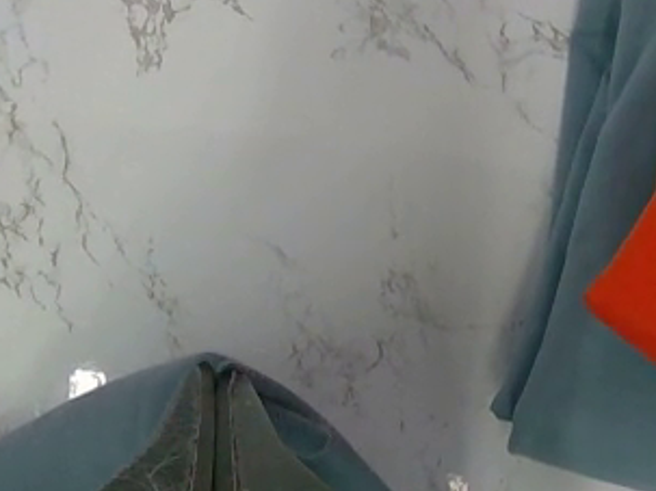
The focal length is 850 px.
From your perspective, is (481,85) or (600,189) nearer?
(600,189)

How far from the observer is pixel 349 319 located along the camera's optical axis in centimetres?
36.6

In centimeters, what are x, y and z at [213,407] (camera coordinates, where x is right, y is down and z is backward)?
(-1.7, 2.4, -12.4)

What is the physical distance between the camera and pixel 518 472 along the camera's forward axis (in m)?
0.35

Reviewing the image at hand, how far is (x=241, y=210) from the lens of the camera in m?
0.38

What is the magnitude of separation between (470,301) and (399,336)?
0.03m

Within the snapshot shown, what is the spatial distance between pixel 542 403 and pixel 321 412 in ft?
0.32

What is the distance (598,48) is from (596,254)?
3.71 inches

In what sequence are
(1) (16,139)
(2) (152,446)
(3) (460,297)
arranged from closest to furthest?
(2) (152,446) → (3) (460,297) → (1) (16,139)

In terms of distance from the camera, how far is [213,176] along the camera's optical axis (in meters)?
0.38

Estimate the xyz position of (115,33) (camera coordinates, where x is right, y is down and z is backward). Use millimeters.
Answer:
(-99, -98, -387)

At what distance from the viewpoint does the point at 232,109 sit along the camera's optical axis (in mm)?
379

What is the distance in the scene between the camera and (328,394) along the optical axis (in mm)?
364

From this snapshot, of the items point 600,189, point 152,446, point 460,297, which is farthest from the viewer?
point 460,297

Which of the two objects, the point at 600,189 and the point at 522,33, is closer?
the point at 600,189

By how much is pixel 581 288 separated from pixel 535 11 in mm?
127

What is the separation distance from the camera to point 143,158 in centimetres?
38.1

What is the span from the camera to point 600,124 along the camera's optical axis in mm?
343

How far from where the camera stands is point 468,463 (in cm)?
35.7

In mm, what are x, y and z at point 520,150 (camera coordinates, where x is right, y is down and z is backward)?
(79, -39, -366)

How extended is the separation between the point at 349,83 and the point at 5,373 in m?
0.20

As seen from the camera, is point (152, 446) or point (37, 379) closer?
point (152, 446)

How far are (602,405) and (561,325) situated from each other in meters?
0.03
